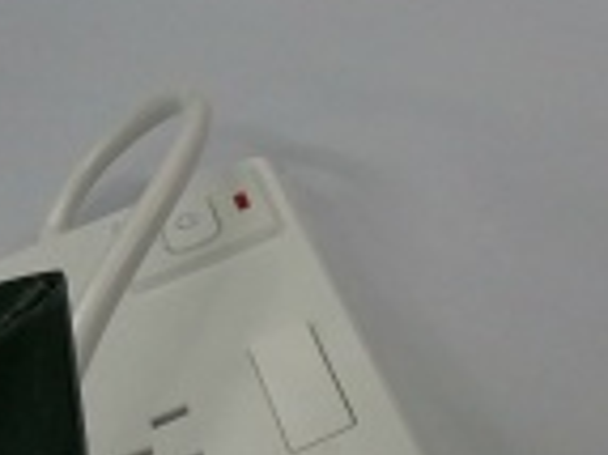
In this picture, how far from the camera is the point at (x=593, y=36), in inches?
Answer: 11.3 inches
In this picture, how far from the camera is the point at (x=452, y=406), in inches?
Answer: 8.0 inches
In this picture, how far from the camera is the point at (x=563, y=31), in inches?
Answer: 11.5 inches
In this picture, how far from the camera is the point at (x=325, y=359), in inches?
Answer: 7.4 inches
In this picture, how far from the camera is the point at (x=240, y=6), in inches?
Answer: 13.8 inches
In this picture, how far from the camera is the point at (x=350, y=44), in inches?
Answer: 12.4 inches
